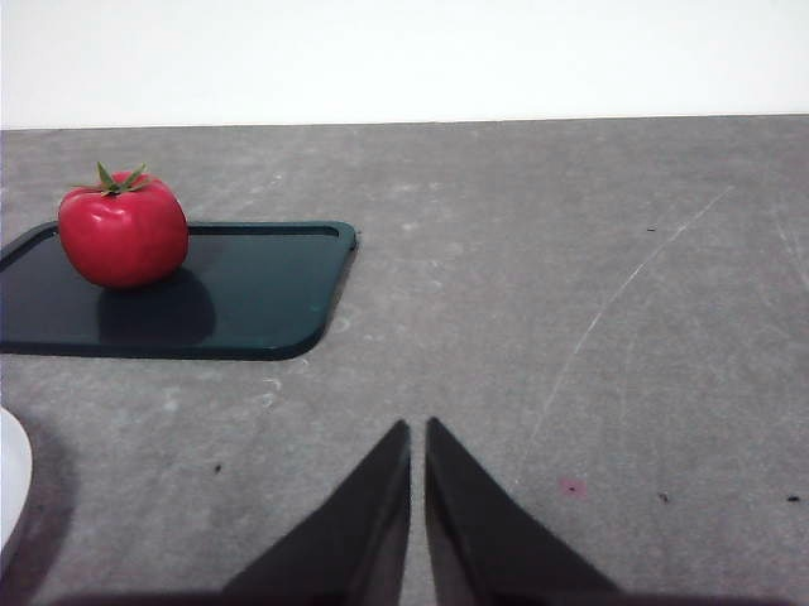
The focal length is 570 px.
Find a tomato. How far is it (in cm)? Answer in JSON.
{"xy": [121, 226], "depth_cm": 35.0}
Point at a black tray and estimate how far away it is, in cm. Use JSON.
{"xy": [250, 296], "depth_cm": 37.4}
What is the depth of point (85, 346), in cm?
33.3
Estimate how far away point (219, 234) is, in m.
0.45
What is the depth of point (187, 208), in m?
0.50
